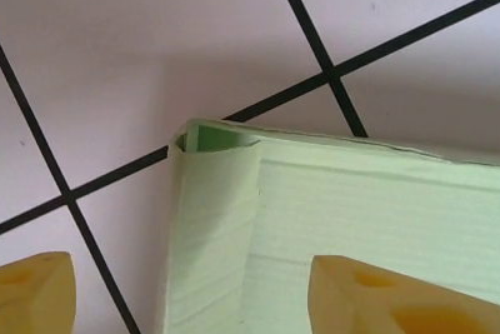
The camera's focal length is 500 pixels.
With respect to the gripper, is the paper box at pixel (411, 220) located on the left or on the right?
Right
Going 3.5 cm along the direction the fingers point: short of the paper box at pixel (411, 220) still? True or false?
True
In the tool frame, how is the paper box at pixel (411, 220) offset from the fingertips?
Right by 7.1 cm; down by 3.3 cm; forward by 5.5 cm
